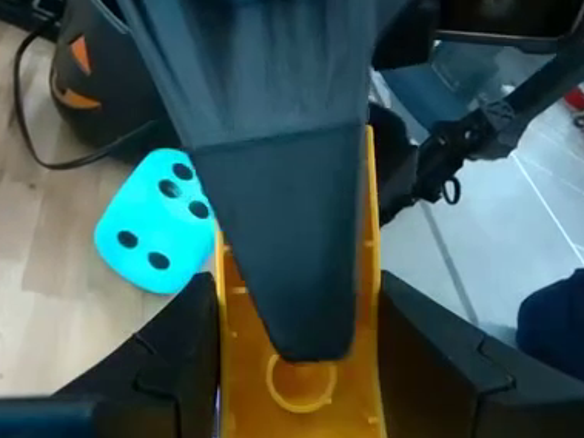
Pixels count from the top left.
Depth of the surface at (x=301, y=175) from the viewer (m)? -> Around 0.077 meters.
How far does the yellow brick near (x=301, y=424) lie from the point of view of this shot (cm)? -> Around 9.5 centimeters.
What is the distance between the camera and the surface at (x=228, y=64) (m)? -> Approximately 0.079 meters.
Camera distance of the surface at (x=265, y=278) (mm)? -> The surface at (x=265, y=278) sits about 78 millimeters away.
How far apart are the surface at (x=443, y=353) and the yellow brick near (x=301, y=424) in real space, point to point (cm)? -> Roughly 3.6 centimeters.
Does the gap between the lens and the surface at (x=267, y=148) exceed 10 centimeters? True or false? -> false
